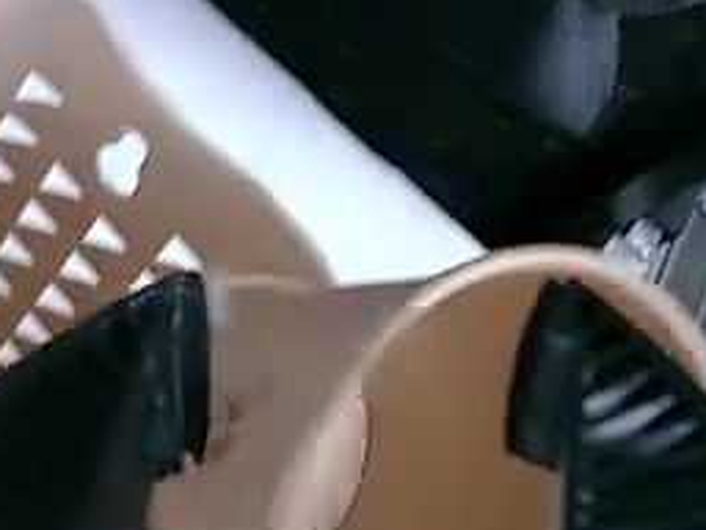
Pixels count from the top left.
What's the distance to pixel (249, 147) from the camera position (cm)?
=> 46.5 cm.
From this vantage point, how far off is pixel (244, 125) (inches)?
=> 18.4 in.
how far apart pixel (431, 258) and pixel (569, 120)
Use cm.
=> 21.2 cm.
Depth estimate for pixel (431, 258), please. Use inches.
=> 19.1 in.
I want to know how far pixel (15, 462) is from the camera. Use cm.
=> 10.4 cm.
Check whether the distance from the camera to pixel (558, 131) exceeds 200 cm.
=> No.
